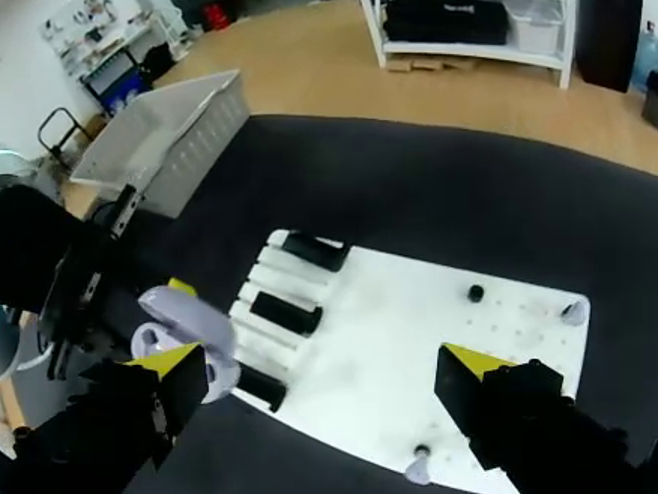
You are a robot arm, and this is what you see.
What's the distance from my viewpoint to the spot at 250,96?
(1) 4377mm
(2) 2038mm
(2) 2038mm
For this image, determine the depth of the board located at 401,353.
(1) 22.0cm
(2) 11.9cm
(1) 22.0cm
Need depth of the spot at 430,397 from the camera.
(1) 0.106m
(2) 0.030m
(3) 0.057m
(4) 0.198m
(4) 0.198m
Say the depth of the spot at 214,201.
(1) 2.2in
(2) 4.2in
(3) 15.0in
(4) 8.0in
(3) 15.0in
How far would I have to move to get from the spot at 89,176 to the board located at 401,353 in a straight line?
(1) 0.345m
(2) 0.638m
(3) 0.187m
(2) 0.638m
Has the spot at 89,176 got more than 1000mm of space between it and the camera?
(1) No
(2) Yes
(1) No
